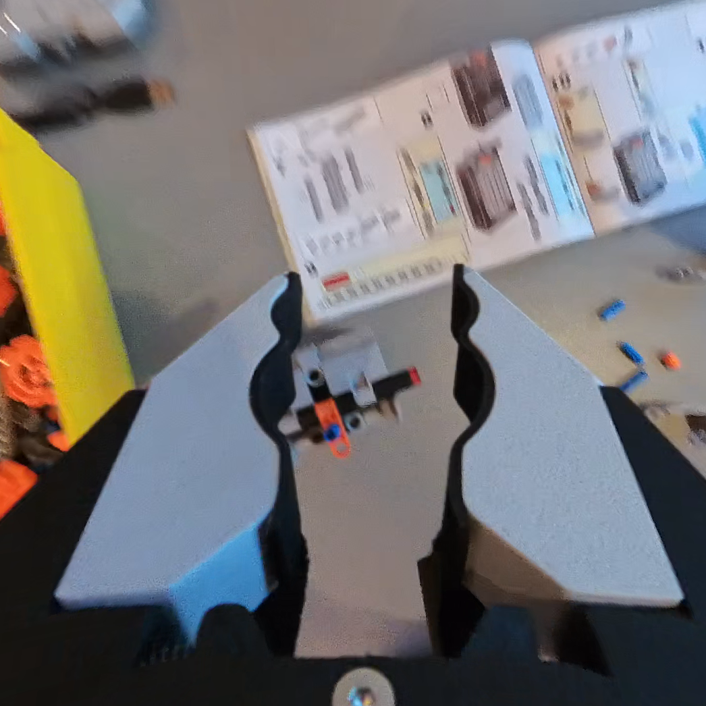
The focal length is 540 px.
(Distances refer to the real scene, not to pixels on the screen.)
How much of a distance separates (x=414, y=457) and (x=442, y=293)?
10.0cm

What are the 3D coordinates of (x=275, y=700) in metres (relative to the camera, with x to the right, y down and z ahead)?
(-0.007, 0.032, 0.053)

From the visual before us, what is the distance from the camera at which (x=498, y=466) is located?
79mm

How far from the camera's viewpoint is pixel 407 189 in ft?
1.057

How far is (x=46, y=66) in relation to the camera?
1.085 ft

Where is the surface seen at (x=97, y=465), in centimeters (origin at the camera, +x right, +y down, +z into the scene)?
(-3.7, 1.6, 8.2)

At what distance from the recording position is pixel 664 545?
6.7 cm

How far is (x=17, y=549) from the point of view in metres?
0.072

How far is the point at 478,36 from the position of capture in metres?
0.325

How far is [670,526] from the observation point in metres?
0.069

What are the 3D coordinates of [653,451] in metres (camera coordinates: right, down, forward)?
(0.045, 0.014, 0.080)

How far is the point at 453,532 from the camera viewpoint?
0.255ft

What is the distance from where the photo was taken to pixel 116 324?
0.330 m
